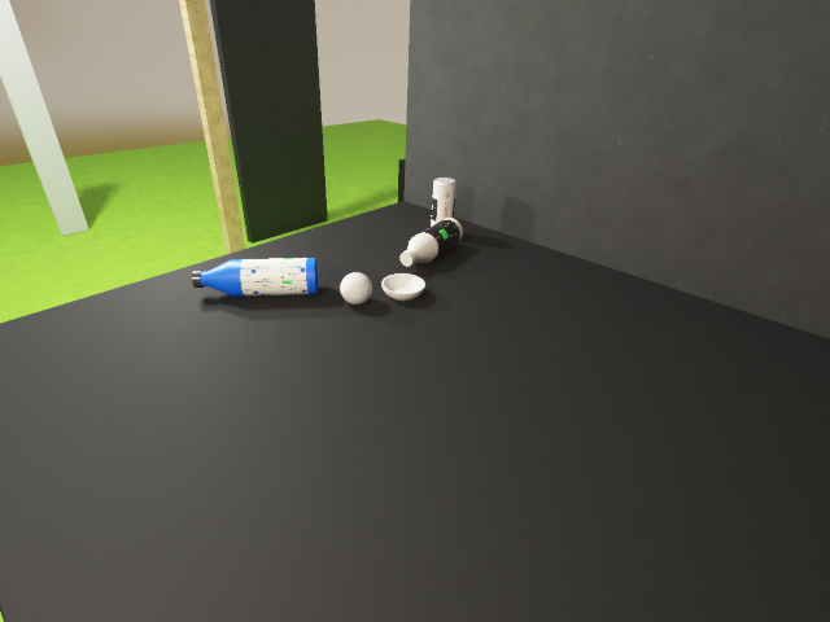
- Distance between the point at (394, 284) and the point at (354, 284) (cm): 11.1
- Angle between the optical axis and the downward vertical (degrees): 59
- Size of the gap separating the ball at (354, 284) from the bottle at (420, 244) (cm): 12.3
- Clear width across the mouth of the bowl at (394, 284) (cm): 7.4
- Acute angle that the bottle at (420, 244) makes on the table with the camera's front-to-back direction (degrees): 30
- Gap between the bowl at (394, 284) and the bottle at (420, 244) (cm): 4.4
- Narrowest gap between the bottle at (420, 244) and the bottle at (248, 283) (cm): 16.9
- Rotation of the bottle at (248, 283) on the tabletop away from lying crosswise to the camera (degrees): 8
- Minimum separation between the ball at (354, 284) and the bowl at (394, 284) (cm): 2.2
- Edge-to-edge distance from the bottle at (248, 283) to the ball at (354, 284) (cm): 4.4
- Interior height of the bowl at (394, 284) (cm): 2.0
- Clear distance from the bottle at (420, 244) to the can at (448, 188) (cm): 1.0
